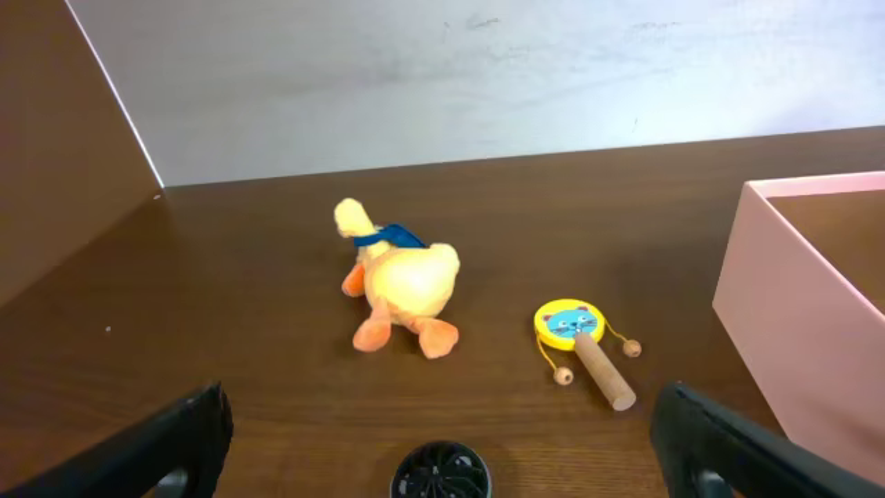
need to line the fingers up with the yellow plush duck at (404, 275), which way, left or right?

left

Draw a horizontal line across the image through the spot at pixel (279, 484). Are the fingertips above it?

yes

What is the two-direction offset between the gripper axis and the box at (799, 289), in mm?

183 mm to the right, 46 mm down

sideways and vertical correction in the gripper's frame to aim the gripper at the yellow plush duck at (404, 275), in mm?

30 mm to the left, 93 mm down

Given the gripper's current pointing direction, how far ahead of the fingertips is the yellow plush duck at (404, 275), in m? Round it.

0.22 m

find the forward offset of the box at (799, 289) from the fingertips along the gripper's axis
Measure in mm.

126 mm

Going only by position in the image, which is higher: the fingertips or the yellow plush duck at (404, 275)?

the yellow plush duck at (404, 275)

